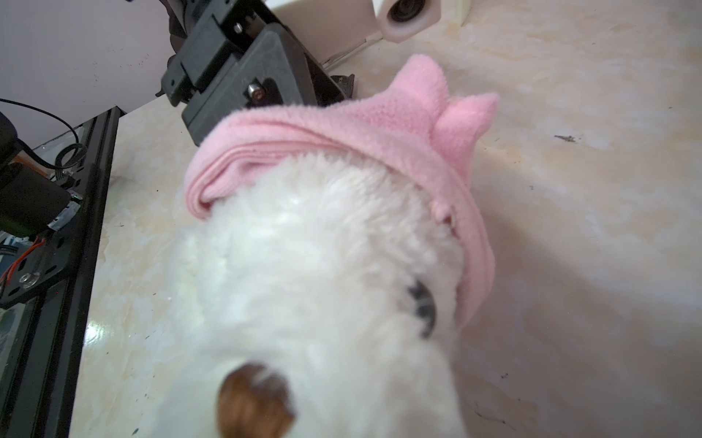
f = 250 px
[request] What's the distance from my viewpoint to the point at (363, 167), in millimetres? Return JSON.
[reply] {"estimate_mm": 64}
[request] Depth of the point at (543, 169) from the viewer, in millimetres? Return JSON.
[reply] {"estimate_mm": 187}
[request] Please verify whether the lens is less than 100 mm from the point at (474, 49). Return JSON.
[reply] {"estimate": false}
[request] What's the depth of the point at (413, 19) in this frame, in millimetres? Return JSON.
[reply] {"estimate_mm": 133}
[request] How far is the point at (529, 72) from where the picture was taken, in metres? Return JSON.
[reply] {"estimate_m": 0.255}
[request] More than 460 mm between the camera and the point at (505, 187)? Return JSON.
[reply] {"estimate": false}
